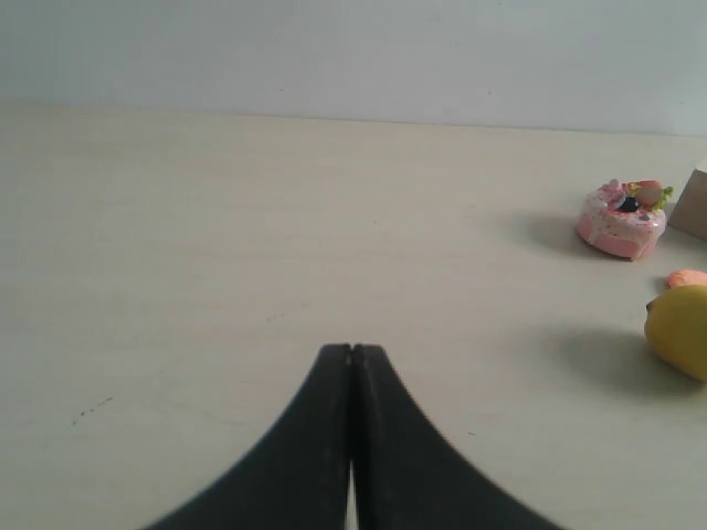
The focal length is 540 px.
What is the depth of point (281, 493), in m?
0.07
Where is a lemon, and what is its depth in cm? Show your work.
Location: (678, 330)
Endpoints: (675, 288), (675, 367)
Apparent size = 367 - 288 = 79 px
True size ≈ 4.6 cm
Distance from the camera = focal length * true size / apparent size = 540 * 4.6 / 79 = 31.4 cm
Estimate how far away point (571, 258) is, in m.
0.43
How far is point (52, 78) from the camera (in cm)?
60.1
